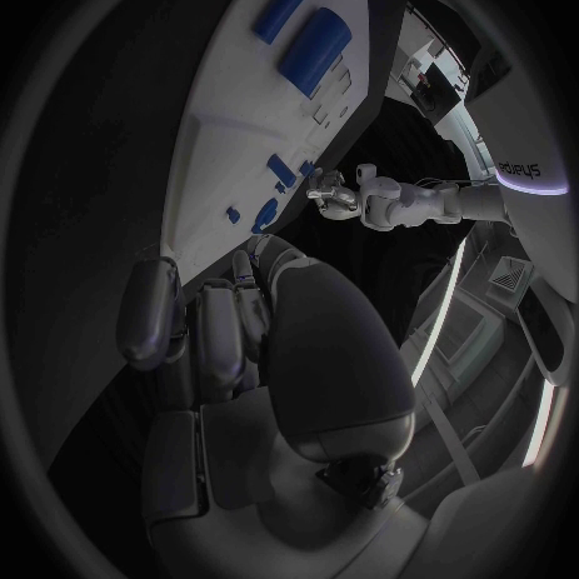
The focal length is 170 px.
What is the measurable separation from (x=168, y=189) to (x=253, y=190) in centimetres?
12.4

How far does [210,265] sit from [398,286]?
4.330ft

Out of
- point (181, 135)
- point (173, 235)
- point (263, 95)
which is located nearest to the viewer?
point (181, 135)

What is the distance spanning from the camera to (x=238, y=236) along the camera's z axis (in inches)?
12.56

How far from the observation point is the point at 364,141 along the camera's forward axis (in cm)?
105.3

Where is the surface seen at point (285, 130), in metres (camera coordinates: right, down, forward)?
(-0.004, -0.157, 0.173)

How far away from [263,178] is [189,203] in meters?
0.122

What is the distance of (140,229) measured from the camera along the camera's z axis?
103 millimetres

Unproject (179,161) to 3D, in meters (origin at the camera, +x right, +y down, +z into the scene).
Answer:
(-0.077, -0.071, 0.090)

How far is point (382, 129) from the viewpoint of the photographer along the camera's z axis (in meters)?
1.024

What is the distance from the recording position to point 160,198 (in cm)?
10.5

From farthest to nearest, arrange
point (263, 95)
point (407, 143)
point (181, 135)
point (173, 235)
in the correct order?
point (407, 143) → point (173, 235) → point (263, 95) → point (181, 135)

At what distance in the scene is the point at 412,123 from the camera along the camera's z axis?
965mm

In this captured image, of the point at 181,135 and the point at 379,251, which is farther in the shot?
the point at 379,251

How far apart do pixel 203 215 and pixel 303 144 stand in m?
0.199

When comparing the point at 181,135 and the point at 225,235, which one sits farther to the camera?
the point at 225,235

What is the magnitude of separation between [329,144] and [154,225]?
41.1 centimetres

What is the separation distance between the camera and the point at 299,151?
0.830 ft

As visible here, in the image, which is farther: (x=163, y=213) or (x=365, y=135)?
(x=365, y=135)

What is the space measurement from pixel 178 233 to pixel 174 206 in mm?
21

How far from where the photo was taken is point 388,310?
3.918 feet

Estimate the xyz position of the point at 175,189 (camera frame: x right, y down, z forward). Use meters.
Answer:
(-0.086, -0.060, 0.102)

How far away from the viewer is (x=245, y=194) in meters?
0.199
